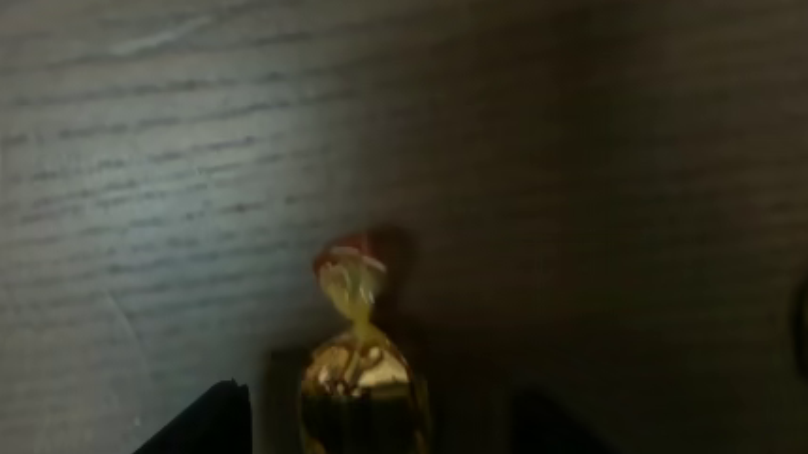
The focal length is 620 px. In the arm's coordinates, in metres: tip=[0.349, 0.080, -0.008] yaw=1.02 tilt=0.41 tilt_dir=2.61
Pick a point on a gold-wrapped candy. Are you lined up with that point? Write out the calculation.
Gold-wrapped candy: pixel (364, 405)
Going straight down, the gripper lands at: (390, 387)
Error right in the picture ≈ -0.004 m
Error up in the picture ≈ -0.001 m
Picture right, in the arm's axes = (cos(yaw), sin(yaw)) = (cos(1.02), sin(1.02)) = (0.523, 0.852)
Picture up, in the arm's axes = (-sin(yaw), cos(yaw)) = (-0.852, 0.523)
Move = error right × picture right + error up × picture up = -0.004 × (0.523, 0.852) + (-0.001) × (-0.852, 0.523) = (-0.001, -0.004) m
Target = tip + move = (0.349, 0.080) + (-0.001, -0.004) = (0.348, 0.076) m
Length of the move = √((-0.001)² + (-0.004)²) = 0.004 m
Lined up (within 0.02 m)? 0.004 < 0.02, so yes
